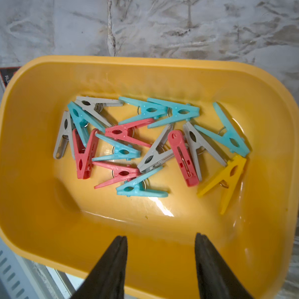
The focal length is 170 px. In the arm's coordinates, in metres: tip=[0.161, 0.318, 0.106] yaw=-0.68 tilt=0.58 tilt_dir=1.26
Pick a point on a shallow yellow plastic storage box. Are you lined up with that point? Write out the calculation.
Shallow yellow plastic storage box: pixel (35, 212)
Going straight down, the gripper lands at: (181, 205)
Gap right in the image ≈ -0.147 m
Gap up in the image ≈ -0.006 m
Image right, in the arm's axes = (cos(yaw), sin(yaw)) = (cos(-0.68), sin(-0.68)) = (0.778, -0.629)
Image up, in the arm's axes = (-sin(yaw), cos(yaw)) = (0.629, 0.778)
Move = gap right × image right + gap up × image up = -0.147 × (0.778, -0.629) + (-0.006) × (0.629, 0.778) = (-0.118, 0.088) m
Goal = tip + move = (0.161, 0.318) + (-0.118, 0.088) = (0.043, 0.406) m
Length of the move = √((-0.118)² + 0.088²) = 0.147 m
Lined up (within 0.02 m)? 0.147 ≥ 0.02, so no
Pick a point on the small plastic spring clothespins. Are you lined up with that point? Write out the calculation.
Small plastic spring clothespins: pixel (122, 133)
Going straight down, the gripper lands at: (181, 205)
Gap right in the image ≈ -0.062 m
Gap up in the image ≈ 0.072 m
Image right, in the arm's axes = (cos(yaw), sin(yaw)) = (cos(-0.68), sin(-0.68)) = (0.778, -0.629)
Image up, in the arm's axes = (-sin(yaw), cos(yaw)) = (0.629, 0.778)
Move = gap right × image right + gap up × image up = -0.062 × (0.778, -0.629) + 0.072 × (0.629, 0.778) = (-0.003, 0.095) m
Goal = tip + move = (0.161, 0.318) + (-0.003, 0.095) = (0.158, 0.413) m
Length of the move = √((-0.003)² + 0.095²) = 0.095 m
Lined up (within 0.02 m)? 0.095 ≥ 0.02, so no
